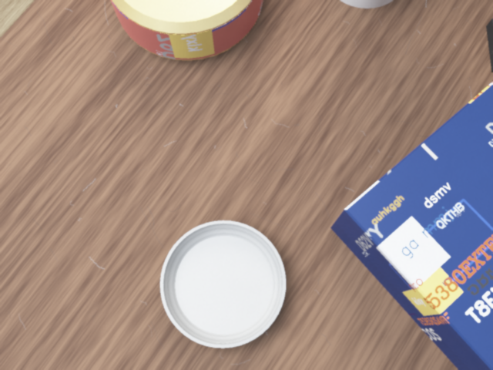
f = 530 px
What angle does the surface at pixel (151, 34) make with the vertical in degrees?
0

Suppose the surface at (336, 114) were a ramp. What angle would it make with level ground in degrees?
0

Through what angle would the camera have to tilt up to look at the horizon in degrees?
74

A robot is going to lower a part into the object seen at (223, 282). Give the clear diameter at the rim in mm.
57

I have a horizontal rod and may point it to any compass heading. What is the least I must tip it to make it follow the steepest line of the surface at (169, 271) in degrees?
60

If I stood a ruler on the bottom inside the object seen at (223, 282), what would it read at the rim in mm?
8

